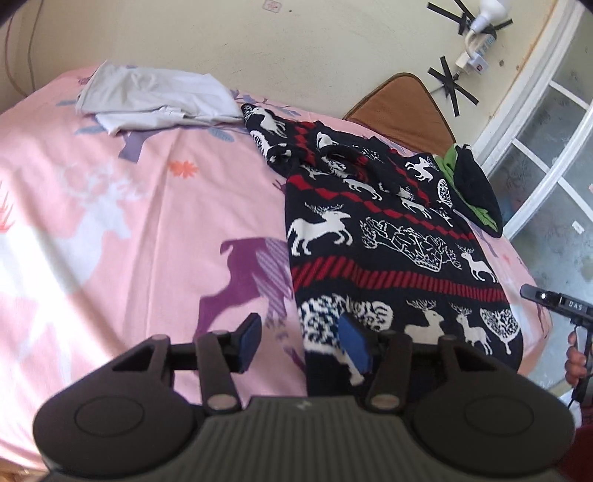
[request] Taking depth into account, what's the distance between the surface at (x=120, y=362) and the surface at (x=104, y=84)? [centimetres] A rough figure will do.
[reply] Close to 40cm.
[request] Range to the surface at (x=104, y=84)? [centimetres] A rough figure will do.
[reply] 26cm from the camera.
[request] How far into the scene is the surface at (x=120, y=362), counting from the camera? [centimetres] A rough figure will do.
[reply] Around 7cm.
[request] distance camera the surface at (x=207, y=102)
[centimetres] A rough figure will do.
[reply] It's roughly 33cm from the lens.
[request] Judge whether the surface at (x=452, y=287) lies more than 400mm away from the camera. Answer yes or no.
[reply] no
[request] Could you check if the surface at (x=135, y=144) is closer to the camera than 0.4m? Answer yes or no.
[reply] yes
